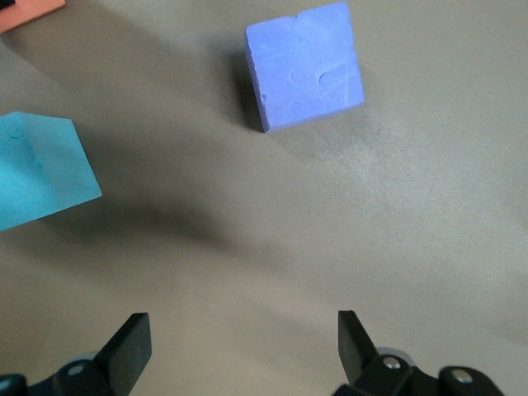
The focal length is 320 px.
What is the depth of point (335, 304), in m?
0.269
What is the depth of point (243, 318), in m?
0.269
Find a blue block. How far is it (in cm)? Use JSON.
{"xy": [301, 57], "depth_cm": 18.5}
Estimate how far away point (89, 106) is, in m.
0.238
